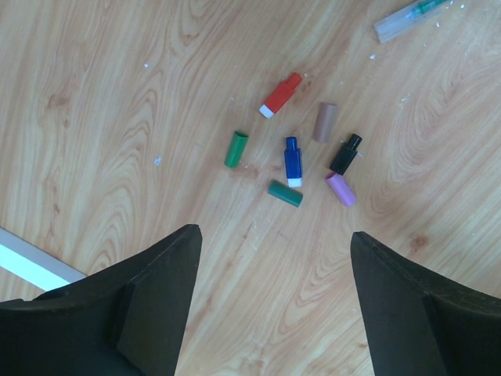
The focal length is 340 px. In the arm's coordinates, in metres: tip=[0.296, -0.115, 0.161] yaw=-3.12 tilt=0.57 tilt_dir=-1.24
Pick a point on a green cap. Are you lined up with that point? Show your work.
Green cap: pixel (279, 191)
Spot straight below the gripper: (309, 156)
Gap right in the picture: about -0.024 m
Gap up in the picture: about -0.030 m
Picture right, in the arm's axes = (cos(yaw), sin(yaw)) = (cos(-3.12), sin(-3.12)) = (-1.000, -0.022)
Picture up, in the arm's axes = (-sin(yaw), cos(yaw)) = (0.022, -1.000)
Move = gap right * picture right + gap up * picture up = -0.024 * (-1.000, -0.022) + (-0.030) * (0.022, -1.000) = (0.023, 0.031) m
Goal = tip + move = (0.296, -0.115) + (0.023, 0.031) = (0.319, -0.084) m
Length of the move = sqrt(0.023^2 + 0.031^2) = 0.039 m
Lined up (within 0.02 m)? 0.039 >= 0.02, so no
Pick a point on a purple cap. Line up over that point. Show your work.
Purple cap: pixel (334, 179)
Spot straight below the gripper: (309, 156)
Gap right in the picture: about 0.022 m
Gap up in the picture: about -0.016 m
Picture right, in the arm's axes = (cos(yaw), sin(yaw)) = (cos(-3.12), sin(-3.12)) = (-1.000, -0.022)
Picture up, in the arm's axes = (-sin(yaw), cos(yaw)) = (0.022, -1.000)
Move = gap right * picture right + gap up * picture up = 0.022 * (-1.000, -0.022) + (-0.016) * (0.022, -1.000) = (-0.022, 0.016) m
Goal = tip + move = (0.296, -0.115) + (-0.022, 0.016) = (0.274, -0.099) m
Length of the move = sqrt((-0.022)^2 + 0.016^2) = 0.027 m
Lined up already (within 0.02 m)? 0.027 >= 0.02, so no
